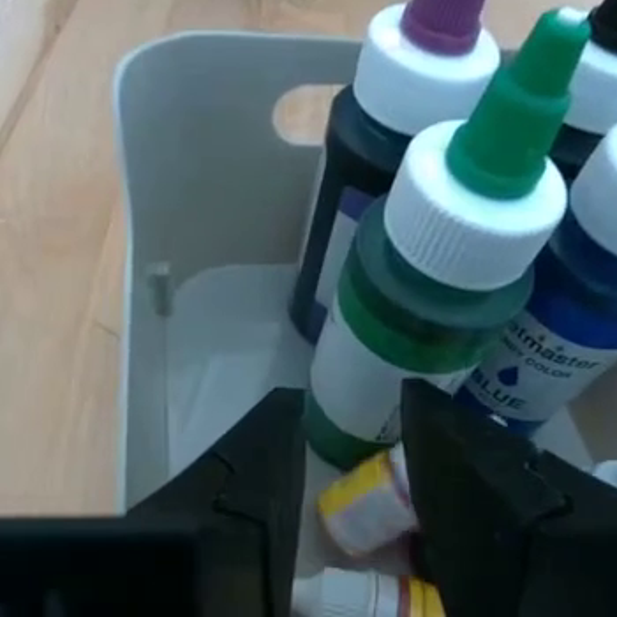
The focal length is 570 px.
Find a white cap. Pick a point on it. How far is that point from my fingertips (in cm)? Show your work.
Where the fingertips would meet: at (354, 399), depth ≈ 10.9 cm
White cap: at (469, 237), depth ≈ 8.8 cm
Ahead = object depth − fingertip depth = 8.8 − 10.9 = -2.1 cm
Right of the fingertips ≈ 1.6 cm
Down from the fingertips ≈ -2.9 cm
Distance = √(ahead² + right² + down²) = √((-2.1)² + 1.6² + (-2.9)²) = 3.9 cm
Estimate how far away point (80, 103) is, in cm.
24.2
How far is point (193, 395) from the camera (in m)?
0.166
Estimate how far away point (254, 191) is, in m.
0.171
